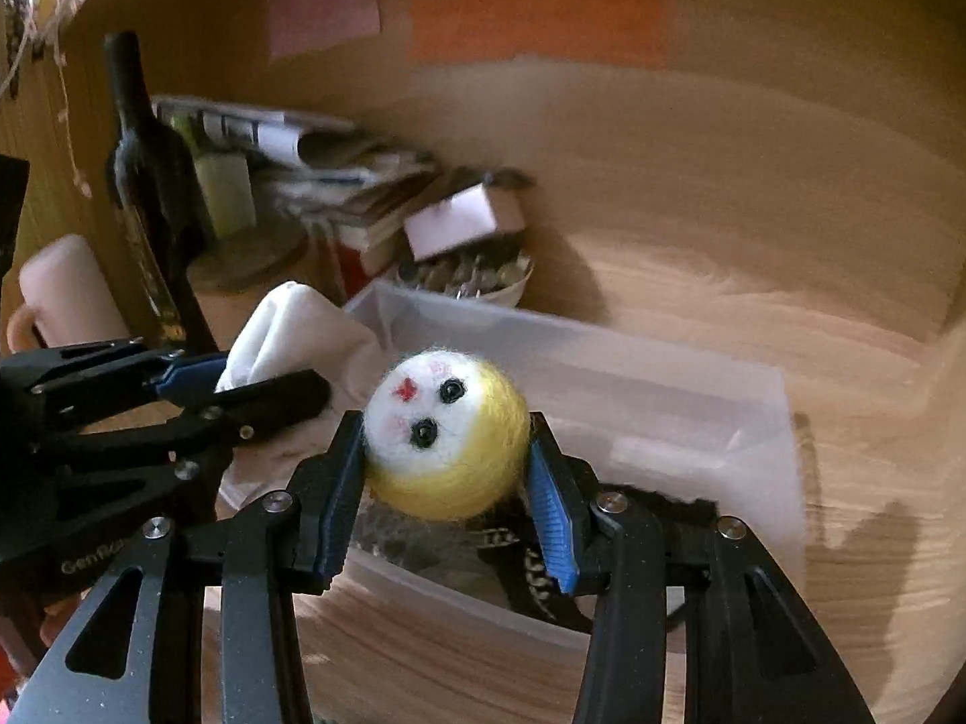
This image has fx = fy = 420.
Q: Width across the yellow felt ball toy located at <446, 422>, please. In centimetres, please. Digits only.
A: 4
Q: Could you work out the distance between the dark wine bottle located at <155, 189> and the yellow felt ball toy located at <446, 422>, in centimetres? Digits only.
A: 26
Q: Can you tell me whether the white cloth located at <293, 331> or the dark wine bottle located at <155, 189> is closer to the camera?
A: white cloth
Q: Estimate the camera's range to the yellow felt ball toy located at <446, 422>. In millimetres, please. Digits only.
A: 104
